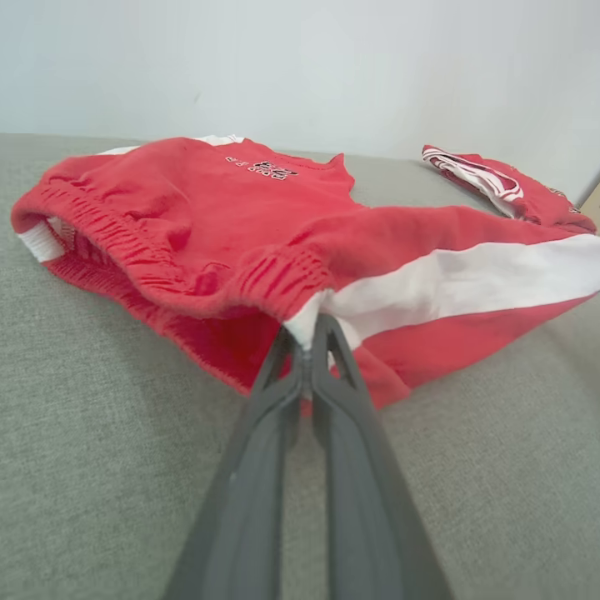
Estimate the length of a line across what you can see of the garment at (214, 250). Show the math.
Physical size ≈ 26.7 cm
Endpoints: (24, 195), (514, 338)
Size in the image = sqrt((514 - 24)^2 + (338 - 195)^2) = 510 px
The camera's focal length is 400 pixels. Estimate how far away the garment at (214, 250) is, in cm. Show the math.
Depth = focal length * physical size / size in the image = 400 * 26.7 / 510 = 20.9 cm
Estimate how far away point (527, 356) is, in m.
0.286
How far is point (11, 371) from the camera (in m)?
0.163
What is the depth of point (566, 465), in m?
0.232
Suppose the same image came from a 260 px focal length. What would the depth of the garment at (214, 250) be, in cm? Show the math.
Depth = focal length * physical size / size in the image = 260 * 26.7 / 510 = 13.6 cm
